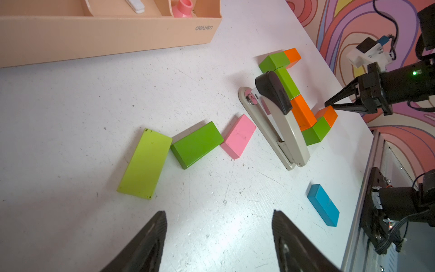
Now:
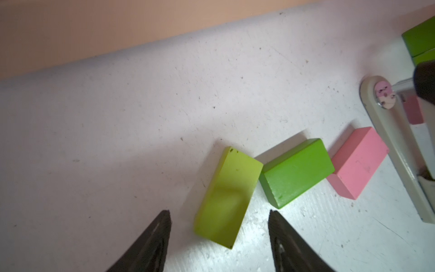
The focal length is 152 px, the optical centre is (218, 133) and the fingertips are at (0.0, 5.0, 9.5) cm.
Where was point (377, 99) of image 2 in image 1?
[247, 99]
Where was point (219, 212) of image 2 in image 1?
[138, 173]
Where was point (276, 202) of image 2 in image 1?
[185, 164]
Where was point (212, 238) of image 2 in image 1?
[132, 193]
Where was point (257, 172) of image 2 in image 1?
[168, 144]
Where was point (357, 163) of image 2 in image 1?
[237, 134]
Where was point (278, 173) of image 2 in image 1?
[183, 143]
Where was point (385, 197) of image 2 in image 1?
[263, 158]
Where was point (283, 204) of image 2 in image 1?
[190, 164]
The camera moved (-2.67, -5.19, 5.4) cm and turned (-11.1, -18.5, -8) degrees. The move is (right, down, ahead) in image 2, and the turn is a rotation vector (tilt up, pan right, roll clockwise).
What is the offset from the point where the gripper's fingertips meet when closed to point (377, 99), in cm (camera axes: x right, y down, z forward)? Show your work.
Match in image 1: (247, 99)
Lens distortion: small
Without the rotation = (247, 99) rotated by (11.1, 18.5, 8) degrees = (316, 68)
Shift in x = 316 − 377 = -61 px
Pixels from centre = 316 − 218 = 98 px
Depth = (focal length × move right − pixels from centre × move ahead) ÷ shift = (152 × (-2.67) − 98 × 5.4) ÷ (-61) = (-405.84 − 529.2) ÷ (-61) = -935.04 ÷ (-61) = 15.3 cm
Right of the camera ≈ 16.1 cm
Down from the camera ≈ -3.3 cm
From the fingertips = (right, down, depth) − fingertips = (16.1, -3.3, 15.3) − (0.0, 5.0, 9.5) = (16.1, -8.3, 5.8) cm
Between the fingers? no
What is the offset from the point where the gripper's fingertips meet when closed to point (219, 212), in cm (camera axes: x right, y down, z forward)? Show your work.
Match in image 1: (138, 173)
Lens distortion: small
Without the rotation = (138, 173) rotated by (11.1, 18.5, 8) degrees = (192, 133)
Shift in y = 133 − 212 = -79 px
Pixels from centre = 133 − 133 = 0 px
Depth = (focal length × move down − pixels from centre × move ahead) ÷ shift = (152 × (-5.19) − 0 × 5.4) ÷ (-79) = (-788.88 − 0) ÷ (-79) = -788.88 ÷ (-79) = 10.0 cm
Right of the camera ≈ 0.1 cm
Down from the camera ≈ 4.8 cm
From the fingertips = (right, down, depth) − fingertips = (0.1, 4.8, 10.0) − (0.0, 5.0, 9.5) = (0.1, -0.2, 0.5) cm
Between the fingers? maybe
